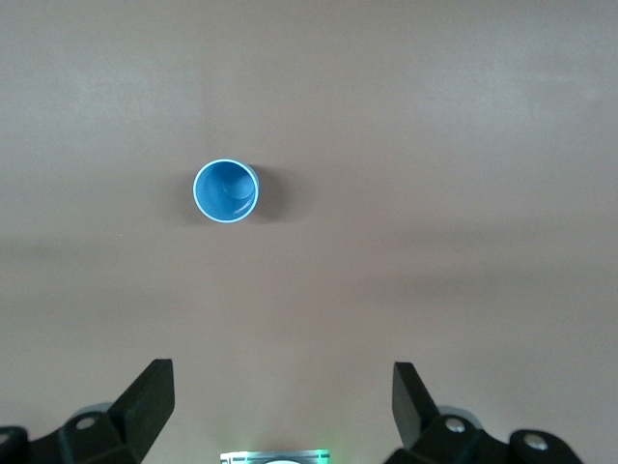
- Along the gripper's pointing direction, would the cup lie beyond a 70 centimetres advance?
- Nope.
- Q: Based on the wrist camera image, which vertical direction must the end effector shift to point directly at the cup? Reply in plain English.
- Seen from the hand camera, aiming at the cup calls for a shift up.
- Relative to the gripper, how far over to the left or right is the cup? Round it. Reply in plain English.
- Seen from the wrist camera, the cup is offset from the fingertips by 11 centimetres to the left.
